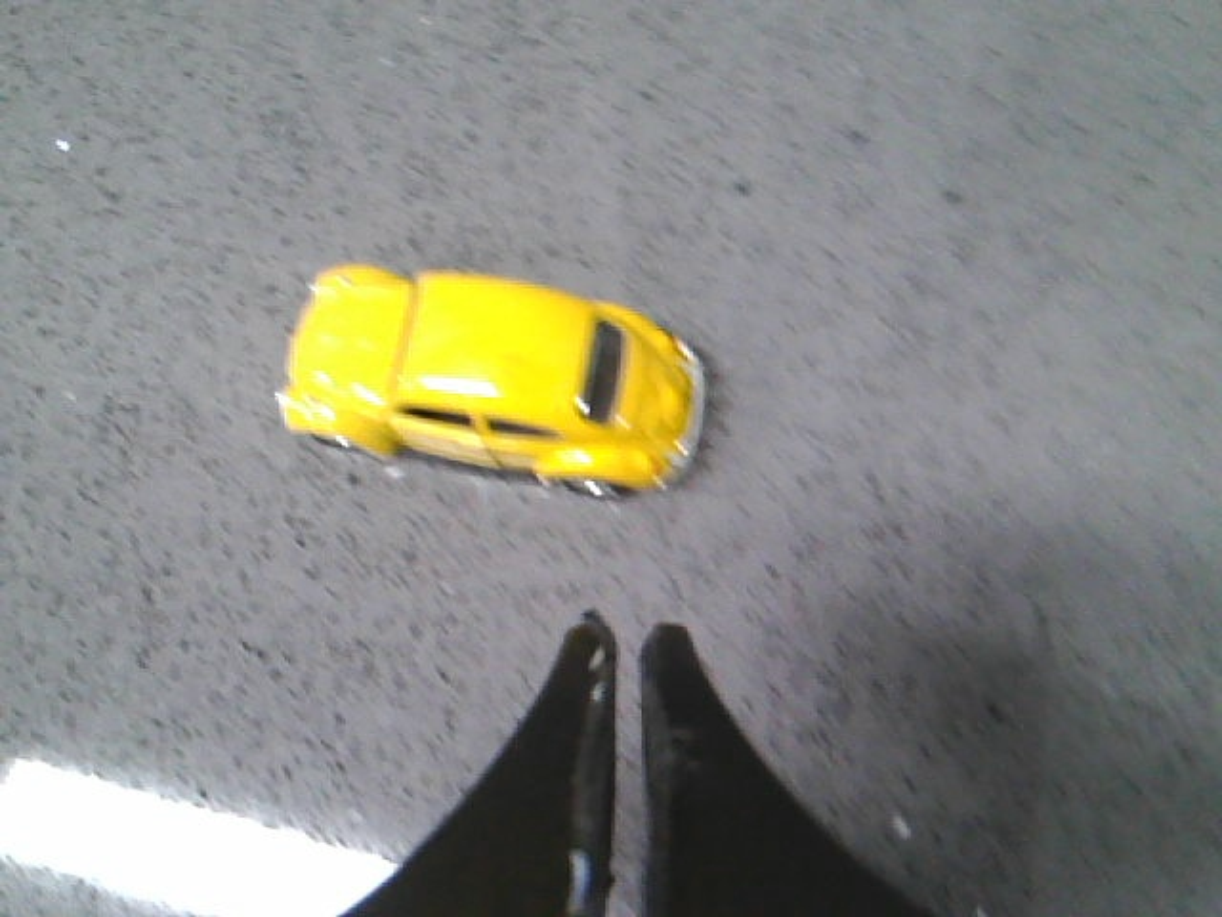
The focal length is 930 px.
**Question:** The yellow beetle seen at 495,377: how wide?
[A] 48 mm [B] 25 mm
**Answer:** [A]

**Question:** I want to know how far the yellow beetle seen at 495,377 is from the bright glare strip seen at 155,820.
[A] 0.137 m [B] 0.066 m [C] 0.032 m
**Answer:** [A]

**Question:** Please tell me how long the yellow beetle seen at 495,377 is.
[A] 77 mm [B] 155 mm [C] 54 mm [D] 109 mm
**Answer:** [D]

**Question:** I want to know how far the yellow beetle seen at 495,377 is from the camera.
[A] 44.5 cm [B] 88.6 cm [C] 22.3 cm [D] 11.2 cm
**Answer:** [C]

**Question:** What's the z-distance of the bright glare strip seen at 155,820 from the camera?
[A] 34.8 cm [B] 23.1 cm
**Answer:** [B]

